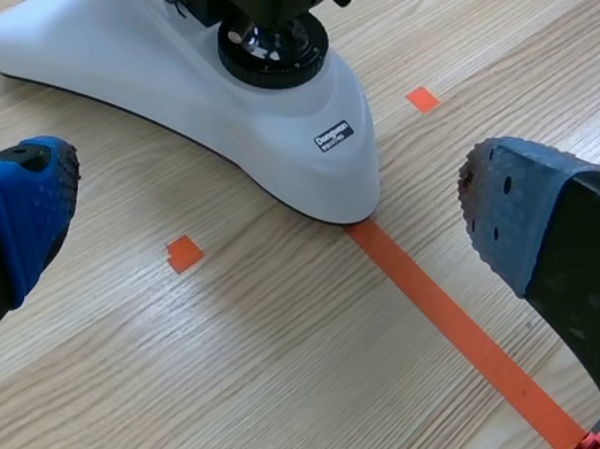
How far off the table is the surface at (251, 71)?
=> 8.2 centimeters
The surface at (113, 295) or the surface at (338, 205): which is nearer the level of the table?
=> The surface at (113, 295)
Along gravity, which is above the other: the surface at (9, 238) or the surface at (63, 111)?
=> The surface at (9, 238)
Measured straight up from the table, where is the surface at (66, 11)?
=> 5.5 centimeters
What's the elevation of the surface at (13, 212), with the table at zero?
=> 21.4 centimeters
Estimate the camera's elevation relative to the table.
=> 29.7 centimeters
